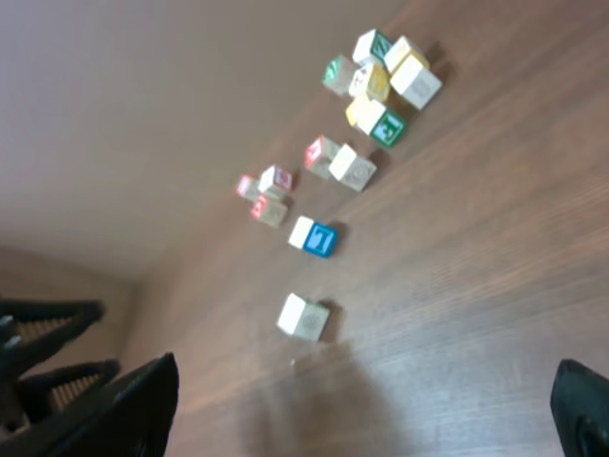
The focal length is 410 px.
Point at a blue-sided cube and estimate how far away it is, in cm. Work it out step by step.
Location: (314, 236)
Endpoints: (293, 229), (334, 246)
Size in pixels = sqrt((334 - 293)^2 + (246 - 229)^2) = 44 px
Actual size: about 4.5 cm
Distance from the camera = focal length * actual size / size in pixels = 410 * 4.5 / 44 = 41.9 cm
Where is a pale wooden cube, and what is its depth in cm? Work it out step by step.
Location: (353, 169)
Endpoints: (335, 157), (368, 181)
Size in pixels = sqrt((368 - 335)^2 + (181 - 157)^2) = 41 px
Actual size: about 3.9 cm
Distance from the camera = focal length * actual size / size in pixels = 410 * 3.9 / 41 = 39.0 cm
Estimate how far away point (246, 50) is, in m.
0.527
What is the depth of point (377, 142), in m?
0.418
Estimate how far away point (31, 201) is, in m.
0.746
